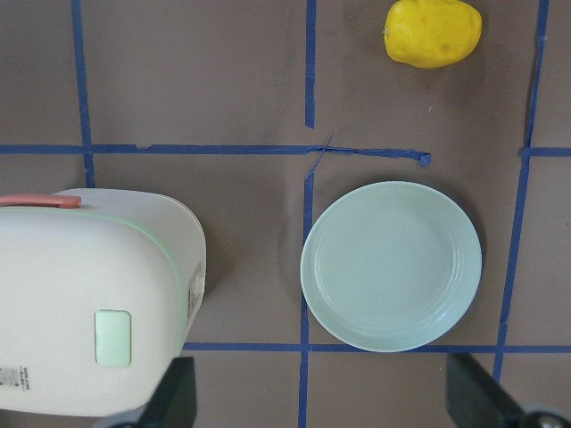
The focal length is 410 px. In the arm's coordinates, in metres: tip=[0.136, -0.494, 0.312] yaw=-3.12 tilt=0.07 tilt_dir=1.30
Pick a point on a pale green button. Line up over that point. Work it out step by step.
Pale green button: at (111, 323)
Where the gripper would land: (304, 222)
Error right in the image ≈ -0.142 m
Error up in the image ≈ -0.039 m
Image right, in the arm's axes = (cos(yaw), sin(yaw)) = (cos(-3.12), sin(-3.12)) = (-1.000, -0.022)
Image up, in the arm's axes = (-sin(yaw), cos(yaw)) = (0.022, -1.000)
Move = error right × image right + error up × image up = -0.142 × (-1.000, -0.022) + (-0.039) × (0.022, -1.000) = (0.141, 0.042) m
Target = tip + move = (0.136, -0.494) + (0.141, 0.042) = (0.277, -0.452) m
Distance to move = √(0.141² + 0.042²) = 0.147 m
Already lined up (within 0.02 m)? 0.147 ≥ 0.02, so no
